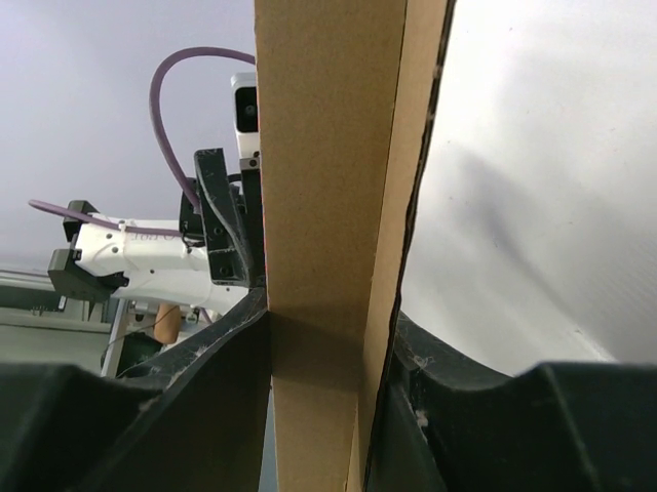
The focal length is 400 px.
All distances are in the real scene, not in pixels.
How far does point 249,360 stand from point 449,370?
0.159ft

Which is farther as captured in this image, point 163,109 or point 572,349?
point 163,109

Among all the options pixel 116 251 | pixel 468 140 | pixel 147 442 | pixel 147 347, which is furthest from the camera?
pixel 147 347

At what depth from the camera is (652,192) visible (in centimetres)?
25.3

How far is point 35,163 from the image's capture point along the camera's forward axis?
80.3cm

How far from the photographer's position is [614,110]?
286 mm

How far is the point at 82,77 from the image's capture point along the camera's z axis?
72.8 cm

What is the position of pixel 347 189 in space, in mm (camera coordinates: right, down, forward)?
(5, -12, 93)

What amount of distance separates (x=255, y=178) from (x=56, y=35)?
2.020 feet

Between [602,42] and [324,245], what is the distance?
33.2 centimetres

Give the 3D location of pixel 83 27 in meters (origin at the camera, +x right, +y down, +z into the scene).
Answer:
(-0.414, -0.369, 0.681)

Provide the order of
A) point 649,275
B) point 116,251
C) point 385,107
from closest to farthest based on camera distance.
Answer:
1. point 385,107
2. point 649,275
3. point 116,251

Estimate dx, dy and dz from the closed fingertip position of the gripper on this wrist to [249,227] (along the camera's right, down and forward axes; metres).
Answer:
(-0.058, -0.031, 0.173)

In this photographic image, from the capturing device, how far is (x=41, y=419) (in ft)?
0.101

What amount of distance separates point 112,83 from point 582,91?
758mm

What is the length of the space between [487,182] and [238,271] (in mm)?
255

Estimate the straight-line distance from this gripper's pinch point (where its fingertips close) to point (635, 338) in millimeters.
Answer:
221

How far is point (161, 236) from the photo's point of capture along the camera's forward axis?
19.02 inches

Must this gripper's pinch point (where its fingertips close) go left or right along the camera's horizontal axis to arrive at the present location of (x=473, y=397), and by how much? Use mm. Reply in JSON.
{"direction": "right", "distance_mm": 19}

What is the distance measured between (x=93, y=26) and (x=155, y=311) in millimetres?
842

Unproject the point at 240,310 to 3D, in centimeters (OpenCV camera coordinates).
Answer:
(-2.3, 1.8, 11.0)

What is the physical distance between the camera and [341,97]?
3.27 inches

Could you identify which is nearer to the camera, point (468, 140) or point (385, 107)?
point (385, 107)

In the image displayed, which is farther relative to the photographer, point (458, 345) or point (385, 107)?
point (458, 345)

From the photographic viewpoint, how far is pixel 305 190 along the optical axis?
9.4 cm

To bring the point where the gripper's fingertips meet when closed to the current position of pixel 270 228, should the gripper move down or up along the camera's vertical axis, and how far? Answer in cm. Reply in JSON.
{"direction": "up", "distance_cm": 2.2}

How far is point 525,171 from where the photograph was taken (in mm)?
351
